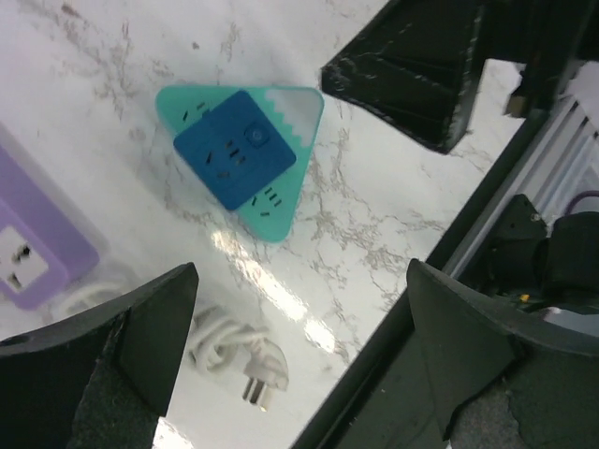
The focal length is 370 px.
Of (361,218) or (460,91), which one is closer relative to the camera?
(460,91)

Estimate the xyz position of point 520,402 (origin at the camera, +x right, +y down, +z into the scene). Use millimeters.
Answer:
(43, 35, 71)

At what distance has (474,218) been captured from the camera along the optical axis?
1.460 feet

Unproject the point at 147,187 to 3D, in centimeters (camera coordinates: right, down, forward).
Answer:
(-12.7, -3.1, 29.5)

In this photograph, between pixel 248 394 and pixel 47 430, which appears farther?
pixel 248 394

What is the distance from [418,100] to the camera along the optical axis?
0.499ft

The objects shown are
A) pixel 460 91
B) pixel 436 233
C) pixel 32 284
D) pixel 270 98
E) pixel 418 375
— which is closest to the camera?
pixel 460 91

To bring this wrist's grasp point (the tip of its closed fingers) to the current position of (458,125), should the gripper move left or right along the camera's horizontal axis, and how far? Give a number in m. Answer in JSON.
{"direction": "right", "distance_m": 0.060}

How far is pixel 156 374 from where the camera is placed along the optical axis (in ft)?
0.359

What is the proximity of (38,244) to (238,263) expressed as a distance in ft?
0.475

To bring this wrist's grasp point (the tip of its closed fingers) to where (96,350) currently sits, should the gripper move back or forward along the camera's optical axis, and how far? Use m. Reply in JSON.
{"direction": "back", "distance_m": 0.071}

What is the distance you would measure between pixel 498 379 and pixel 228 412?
276 millimetres

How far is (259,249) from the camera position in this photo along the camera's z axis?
0.328 m

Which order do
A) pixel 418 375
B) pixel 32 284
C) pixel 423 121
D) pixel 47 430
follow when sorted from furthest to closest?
pixel 418 375 → pixel 32 284 → pixel 423 121 → pixel 47 430

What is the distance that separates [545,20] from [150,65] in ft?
0.936

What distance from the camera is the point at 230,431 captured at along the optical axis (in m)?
0.303

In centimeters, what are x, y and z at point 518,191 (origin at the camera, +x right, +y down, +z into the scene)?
(27.9, -4.5, 47.5)

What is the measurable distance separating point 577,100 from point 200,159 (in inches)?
23.26

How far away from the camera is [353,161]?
37.6 centimetres

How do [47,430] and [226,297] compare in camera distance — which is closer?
[47,430]

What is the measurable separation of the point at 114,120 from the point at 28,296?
0.144 metres

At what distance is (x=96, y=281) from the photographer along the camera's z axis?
274 mm

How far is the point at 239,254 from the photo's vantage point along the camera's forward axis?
0.320m

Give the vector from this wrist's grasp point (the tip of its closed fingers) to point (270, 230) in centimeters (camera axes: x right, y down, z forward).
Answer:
(-2.6, -1.5, 15.3)

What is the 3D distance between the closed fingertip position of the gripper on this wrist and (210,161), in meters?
0.116

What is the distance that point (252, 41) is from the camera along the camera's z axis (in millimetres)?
344
